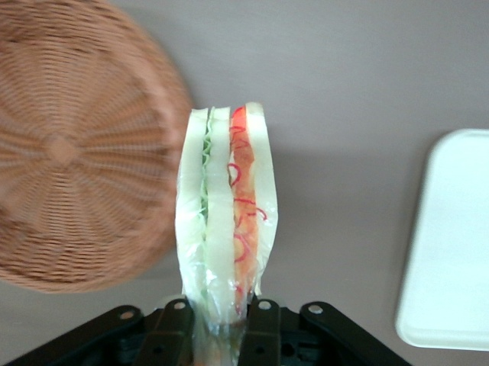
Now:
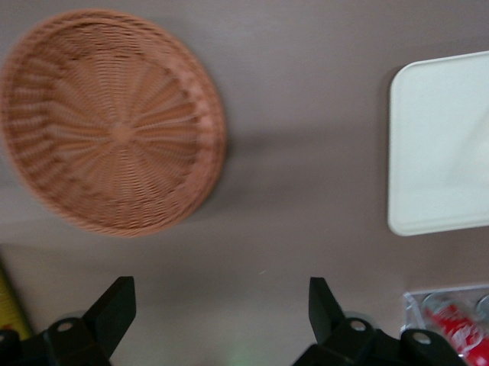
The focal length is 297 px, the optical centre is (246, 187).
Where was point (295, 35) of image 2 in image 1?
[317, 66]
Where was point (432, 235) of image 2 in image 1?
[449, 350]
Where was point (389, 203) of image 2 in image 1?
[400, 300]
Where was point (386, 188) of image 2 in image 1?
[401, 281]
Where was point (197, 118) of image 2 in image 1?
[168, 150]
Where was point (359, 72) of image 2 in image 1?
[392, 129]
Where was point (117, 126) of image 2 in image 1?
[59, 140]
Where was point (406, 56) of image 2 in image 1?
[458, 120]
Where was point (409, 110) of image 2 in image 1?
[448, 188]
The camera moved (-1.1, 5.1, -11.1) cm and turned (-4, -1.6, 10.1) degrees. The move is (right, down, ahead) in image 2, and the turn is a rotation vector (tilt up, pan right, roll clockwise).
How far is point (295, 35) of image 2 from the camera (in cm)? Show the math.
In image 1: (317, 66)
Lens distortion: small
Without the rotation = (317, 66) rotated by (4, 1.6, -10.1) degrees = (303, 28)
Shift in x = 303 - 295 = 8 px, too small to triangulate
Estimated depth ≈ 39.4 cm
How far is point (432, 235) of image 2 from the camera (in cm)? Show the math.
In image 1: (449, 350)
Lens distortion: small
Without the rotation = (449, 350) rotated by (4, 1.6, -10.1) degrees = (478, 289)
Shift in y = 289 - 235 = 54 px
Pixels from centre = 289 - 187 = 102 px
Depth = (focal length · move down - pixels from centre · move ahead) / shift = (297 · 5.1 - 102 · (-11.1)) / 54 = (1514.7 - (-1132.2)) / 54 = 2646.9 / 54 = 49.0 cm
